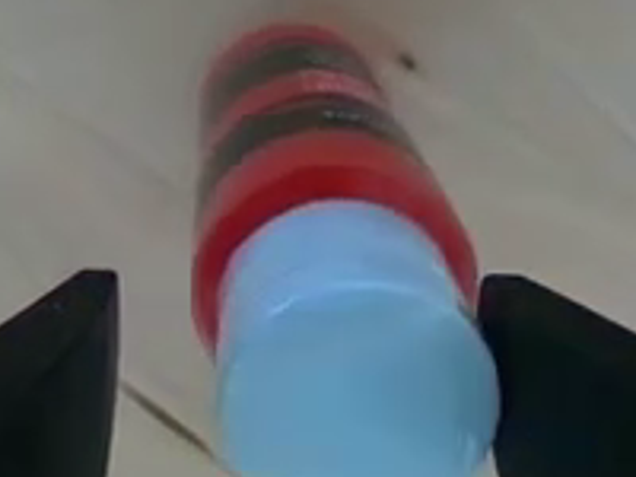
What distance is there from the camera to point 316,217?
110 millimetres

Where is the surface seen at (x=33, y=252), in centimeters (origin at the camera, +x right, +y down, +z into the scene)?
(-5.6, 0.3, 19.7)

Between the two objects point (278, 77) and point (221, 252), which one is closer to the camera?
point (221, 252)

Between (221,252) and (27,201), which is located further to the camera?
(27,201)

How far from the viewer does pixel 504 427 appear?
0.102 m

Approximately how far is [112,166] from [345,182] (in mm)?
87

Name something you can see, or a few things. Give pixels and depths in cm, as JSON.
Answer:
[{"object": "red paint bottle", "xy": [341, 255], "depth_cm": 10.2}]

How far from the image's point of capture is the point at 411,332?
98 millimetres

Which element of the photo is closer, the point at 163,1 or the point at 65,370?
the point at 65,370

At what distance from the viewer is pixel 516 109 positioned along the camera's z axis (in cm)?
19.5

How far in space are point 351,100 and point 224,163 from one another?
2.3cm

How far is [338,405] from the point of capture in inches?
3.93

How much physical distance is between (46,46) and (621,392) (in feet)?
0.431

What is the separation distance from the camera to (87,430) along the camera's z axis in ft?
0.293

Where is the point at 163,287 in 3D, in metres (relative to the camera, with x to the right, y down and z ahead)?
(-0.031, 0.010, 0.203)

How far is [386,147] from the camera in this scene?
0.127 meters

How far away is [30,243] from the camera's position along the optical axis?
19.6 centimetres

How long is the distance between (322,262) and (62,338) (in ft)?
0.090
